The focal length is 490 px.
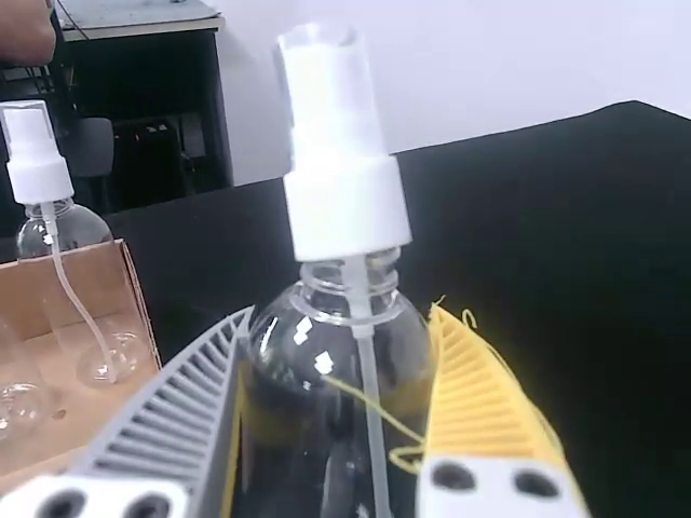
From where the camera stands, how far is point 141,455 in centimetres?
8.0

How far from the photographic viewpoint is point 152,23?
52.08 inches

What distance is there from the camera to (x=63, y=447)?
256mm

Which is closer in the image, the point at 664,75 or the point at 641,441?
the point at 641,441

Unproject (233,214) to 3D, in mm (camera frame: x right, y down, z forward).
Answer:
(-100, -38, 497)

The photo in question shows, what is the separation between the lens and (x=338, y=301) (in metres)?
0.10

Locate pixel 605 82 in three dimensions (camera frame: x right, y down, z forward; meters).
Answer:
(0.415, -0.257, 0.751)

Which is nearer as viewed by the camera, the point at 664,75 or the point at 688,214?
the point at 688,214

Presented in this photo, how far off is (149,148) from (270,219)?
1068 millimetres

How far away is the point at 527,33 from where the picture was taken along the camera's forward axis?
2.686 feet

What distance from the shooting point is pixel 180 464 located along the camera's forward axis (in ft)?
0.26

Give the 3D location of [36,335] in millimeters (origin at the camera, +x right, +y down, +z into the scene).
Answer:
(-178, 50, 295)

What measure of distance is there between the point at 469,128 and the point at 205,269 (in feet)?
2.40

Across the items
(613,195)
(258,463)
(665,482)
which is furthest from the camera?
(613,195)

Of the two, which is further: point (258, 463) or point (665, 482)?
point (665, 482)

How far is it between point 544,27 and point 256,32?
897 mm

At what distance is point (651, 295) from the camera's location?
367 millimetres

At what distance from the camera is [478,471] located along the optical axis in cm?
7.4

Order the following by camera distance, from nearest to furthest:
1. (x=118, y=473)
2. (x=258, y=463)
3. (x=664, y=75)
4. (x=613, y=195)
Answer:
(x=118, y=473)
(x=258, y=463)
(x=613, y=195)
(x=664, y=75)

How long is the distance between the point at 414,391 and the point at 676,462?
0.755 ft

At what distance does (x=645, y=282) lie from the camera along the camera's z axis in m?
0.38

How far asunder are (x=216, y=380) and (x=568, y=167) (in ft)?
1.92

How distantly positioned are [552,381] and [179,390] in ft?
0.86
